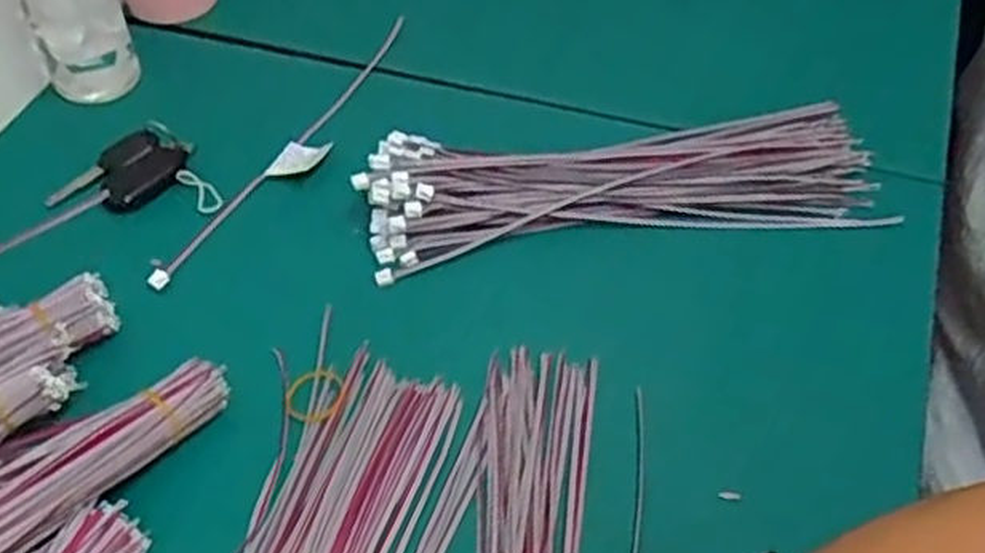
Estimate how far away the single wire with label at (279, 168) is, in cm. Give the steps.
Endpoints: (405, 22), (147, 285)
Actual span: about 23.9 cm
Apparent span = sqrt((405 - 147)^2 + (285 - 22)^2) = 368 px
Focal length: about 930 px
Depth = focal length * actual span / apparent span = 930 * 23.9 / 368 = 60.4 cm
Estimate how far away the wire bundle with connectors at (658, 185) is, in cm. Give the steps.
Endpoints: (368, 214), (868, 152)
Actual span: about 30.4 cm
Apparent span = sqrt((868 - 368)^2 + (214 - 152)^2) = 504 px
Depth = focal length * actual span / apparent span = 930 * 30.4 / 504 = 56.1 cm
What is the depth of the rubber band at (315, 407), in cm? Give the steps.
Endpoints: (283, 397), (340, 397)
Actual span: about 3.0 cm
Apparent span = 340 - 283 = 57 px
Depth = focal length * actual span / apparent span = 930 * 3.0 / 57 = 48.9 cm
